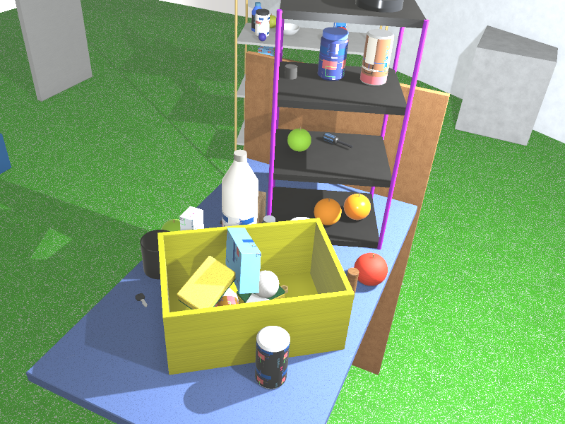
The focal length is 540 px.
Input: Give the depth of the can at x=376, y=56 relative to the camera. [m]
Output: 1.29m
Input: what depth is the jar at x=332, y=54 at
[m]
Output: 1.30m
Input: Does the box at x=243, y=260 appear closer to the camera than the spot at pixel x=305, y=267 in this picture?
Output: yes
